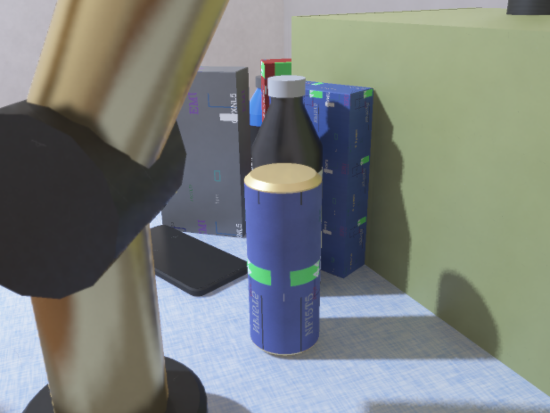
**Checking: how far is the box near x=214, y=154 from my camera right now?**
Approximately 0.555 metres

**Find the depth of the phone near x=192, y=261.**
Approximately 0.516 metres

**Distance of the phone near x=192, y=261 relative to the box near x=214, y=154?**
Approximately 0.115 metres

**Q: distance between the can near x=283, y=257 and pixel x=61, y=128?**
Approximately 0.194 metres

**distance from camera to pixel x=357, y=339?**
Approximately 0.412 metres

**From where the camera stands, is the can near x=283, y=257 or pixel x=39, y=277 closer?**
Pixel x=39, y=277

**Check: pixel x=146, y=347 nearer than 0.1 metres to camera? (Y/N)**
N

